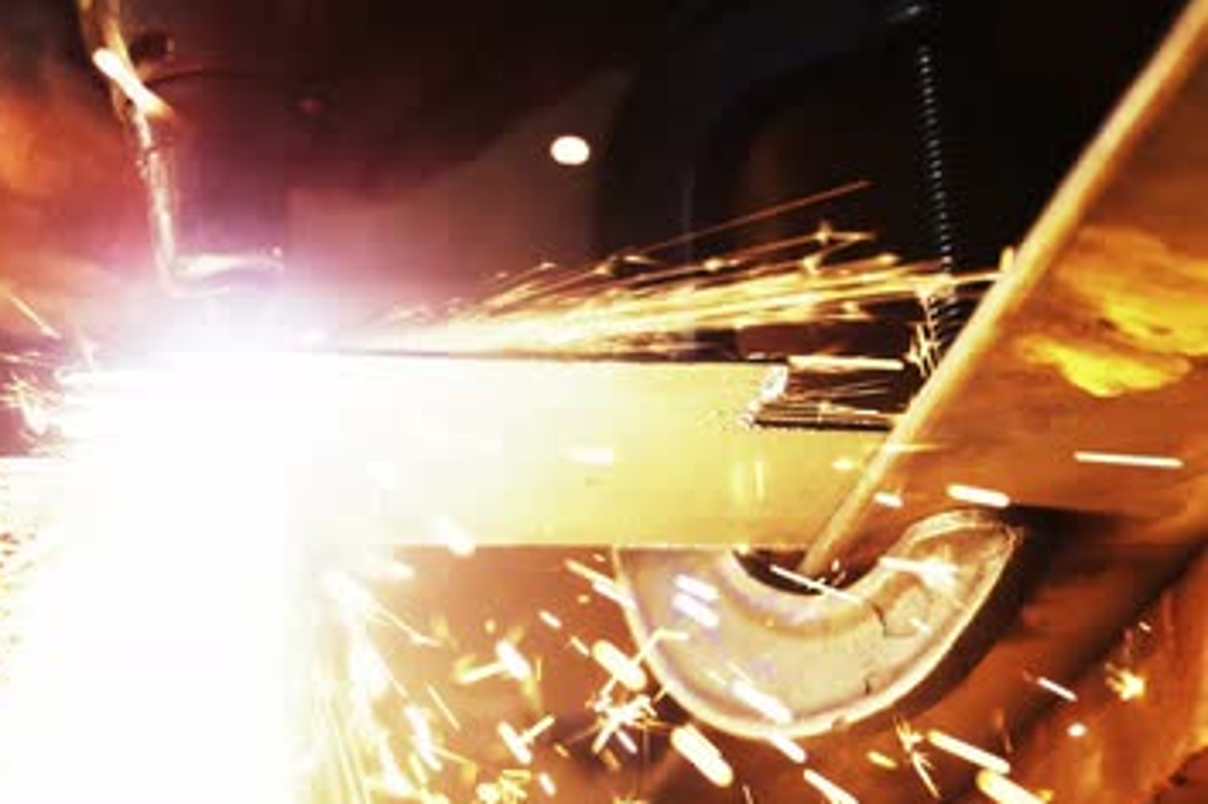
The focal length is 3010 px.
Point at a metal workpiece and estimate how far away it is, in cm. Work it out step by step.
Pixel: (473, 449)
Opposite edges: (56, 415), (857, 470)
Size in pixels = sqrt((857 - 56)^2 + (470 - 415)^2) = 803 px
True size ≈ 15.7 cm
Distance from the camera = focal length * true size / size in pixels = 3010 * 15.7 / 803 = 58.9 cm
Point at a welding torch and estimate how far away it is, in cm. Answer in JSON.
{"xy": [186, 46], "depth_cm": 59.9}
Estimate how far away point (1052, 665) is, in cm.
59.9
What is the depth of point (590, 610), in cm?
69.3
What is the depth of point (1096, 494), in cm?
56.2
